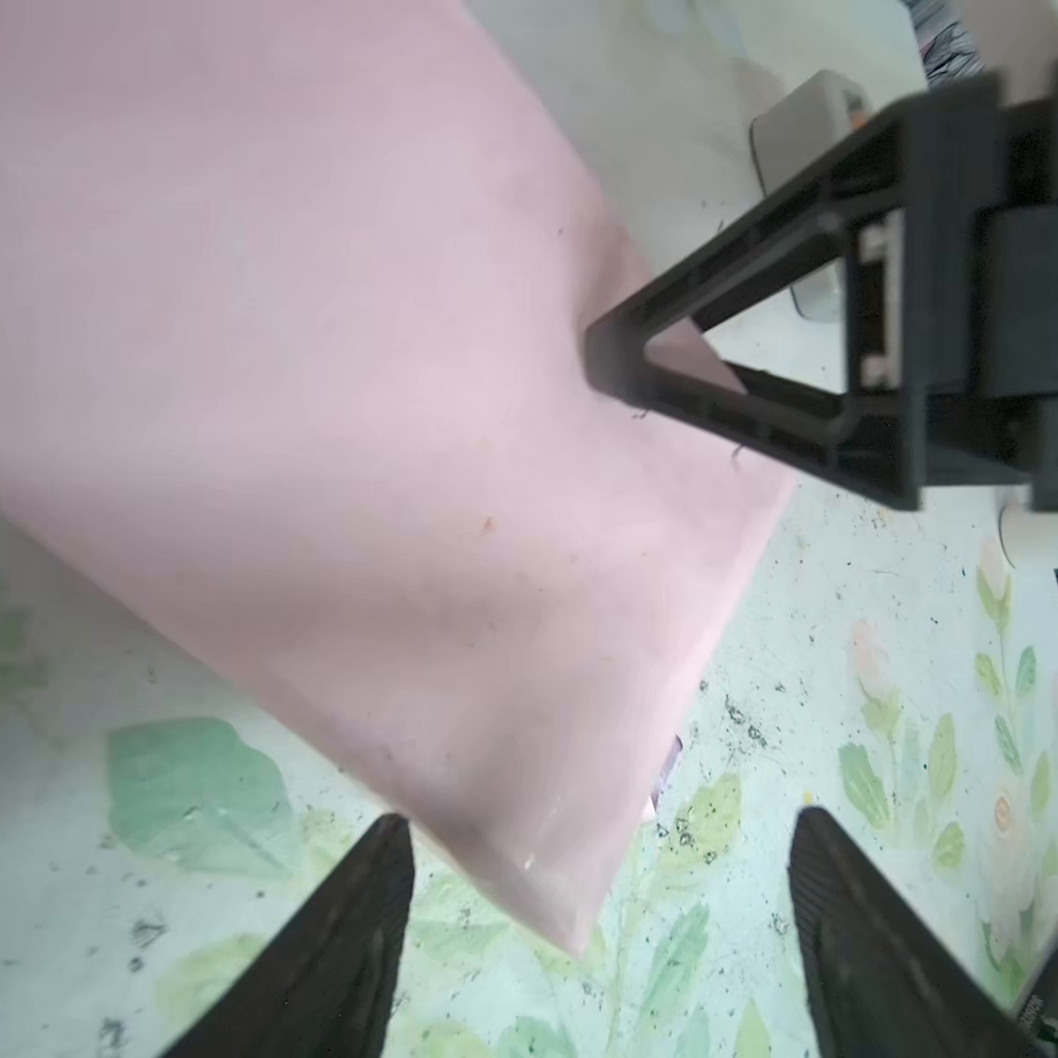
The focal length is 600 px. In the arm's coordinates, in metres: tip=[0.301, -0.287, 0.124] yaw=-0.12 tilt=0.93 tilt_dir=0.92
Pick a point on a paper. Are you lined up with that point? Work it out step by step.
Paper: pixel (240, 367)
Going straight down, the gripper lands at: (398, 786)
Error right in the picture ≈ -0.059 m
Error up in the picture ≈ 0.079 m
Picture right, in the arm's axes = (cos(yaw), sin(yaw)) = (cos(-0.12), sin(-0.12)) = (0.993, -0.120)
Picture up, in the arm's axes = (-sin(yaw), cos(yaw)) = (0.120, 0.993)
Move = error right · picture right + error up · picture up = -0.059 · (0.993, -0.120) + 0.079 · (0.120, 0.993) = (-0.049, 0.086) m
New position = tip + move = (0.301, -0.287) + (-0.049, 0.086) = (0.252, -0.201) m
Length of the move = √((-0.049)² + 0.086²) = 0.099 m
Lined up (within 0.02 m)? 0.099 ≥ 0.02, so no
